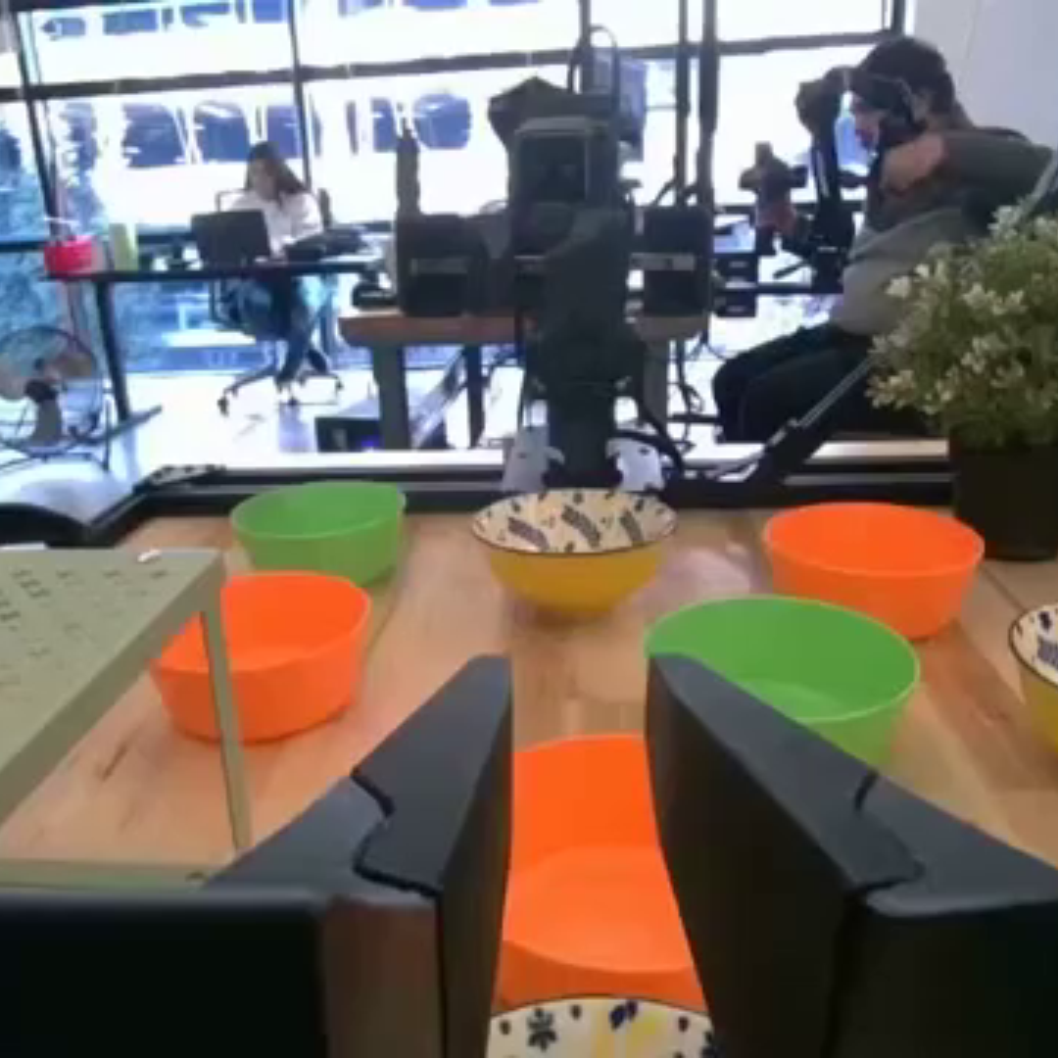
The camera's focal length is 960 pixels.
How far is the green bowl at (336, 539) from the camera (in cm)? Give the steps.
Actual span ≈ 10.6 cm
Edges: (236, 533), (401, 533)
Span in pixels = 401 − 236 = 165 px
Depth = focal length × actual span / span in pixels = 960 × 10.6 / 165 = 61.7 cm
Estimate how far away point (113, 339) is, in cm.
398.8
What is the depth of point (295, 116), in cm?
357.4
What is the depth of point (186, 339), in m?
4.001
